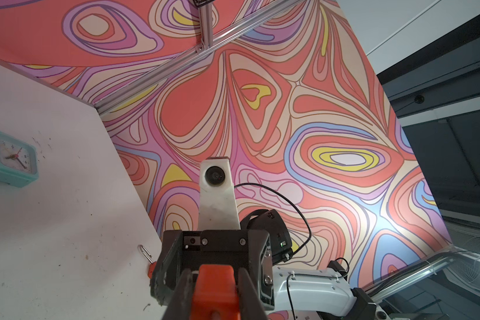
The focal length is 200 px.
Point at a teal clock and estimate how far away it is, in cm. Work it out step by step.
Pixel: (6, 158)
Opposite edges: (1, 181), (12, 137)
Size in pixels = √((12 − 1)² + (181 − 137)²) = 45 px
Real size ≈ 6.5 cm
Distance from the camera = focal length × real size / size in pixels = 200 × 6.5 / 45 = 28.9 cm
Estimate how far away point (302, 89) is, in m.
0.708
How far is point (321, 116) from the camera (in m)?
0.705
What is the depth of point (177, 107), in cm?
73.2
